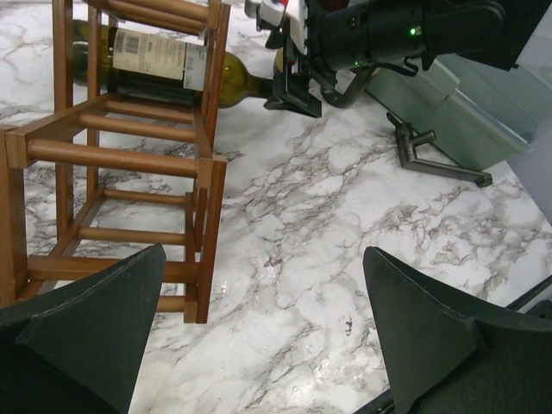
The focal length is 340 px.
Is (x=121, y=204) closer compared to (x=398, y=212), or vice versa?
(x=121, y=204)

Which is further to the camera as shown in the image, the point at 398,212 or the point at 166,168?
the point at 398,212

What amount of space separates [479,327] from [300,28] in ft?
1.010

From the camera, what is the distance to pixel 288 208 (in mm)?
499

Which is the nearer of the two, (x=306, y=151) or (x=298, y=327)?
(x=298, y=327)

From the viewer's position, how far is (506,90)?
525 millimetres

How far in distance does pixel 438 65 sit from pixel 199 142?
0.449 metres

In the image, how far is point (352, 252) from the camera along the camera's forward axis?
0.503m

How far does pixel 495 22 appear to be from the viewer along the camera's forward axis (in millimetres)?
249

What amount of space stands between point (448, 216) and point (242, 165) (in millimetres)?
374

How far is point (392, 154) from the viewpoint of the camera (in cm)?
61.3

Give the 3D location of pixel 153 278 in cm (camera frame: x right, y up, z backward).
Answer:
(-5.1, -2.7, -13.6)

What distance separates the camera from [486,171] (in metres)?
0.680

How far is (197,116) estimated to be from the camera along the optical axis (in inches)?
14.38

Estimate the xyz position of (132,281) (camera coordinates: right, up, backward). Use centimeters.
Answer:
(-5.1, -2.4, -11.6)

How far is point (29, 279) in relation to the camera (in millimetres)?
226

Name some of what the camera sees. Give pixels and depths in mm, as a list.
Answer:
- bottle [154, 65]: 394 mm

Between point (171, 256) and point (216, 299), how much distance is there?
77 millimetres
